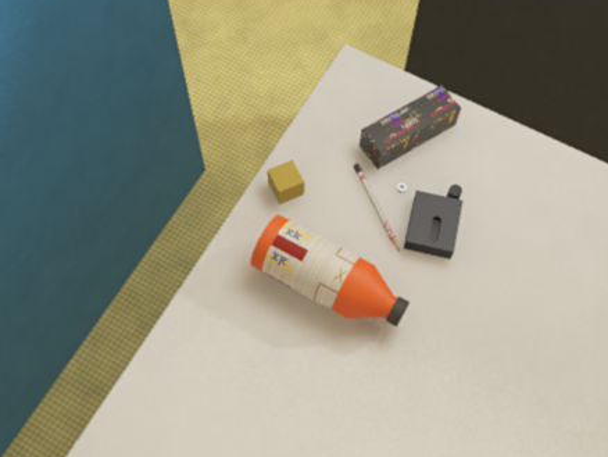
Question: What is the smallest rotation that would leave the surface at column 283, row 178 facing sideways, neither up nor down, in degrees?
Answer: 90

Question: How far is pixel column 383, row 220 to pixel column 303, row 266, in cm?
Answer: 13.3

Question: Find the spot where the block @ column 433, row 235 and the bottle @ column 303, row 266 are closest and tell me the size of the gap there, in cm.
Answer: 5.2

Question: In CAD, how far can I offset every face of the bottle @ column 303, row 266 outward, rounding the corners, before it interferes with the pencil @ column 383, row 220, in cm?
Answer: 4.9

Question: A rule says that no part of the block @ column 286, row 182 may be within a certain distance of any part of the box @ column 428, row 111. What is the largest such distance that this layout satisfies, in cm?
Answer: 8.8

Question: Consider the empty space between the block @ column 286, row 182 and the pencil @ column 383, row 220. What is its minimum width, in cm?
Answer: 6.7

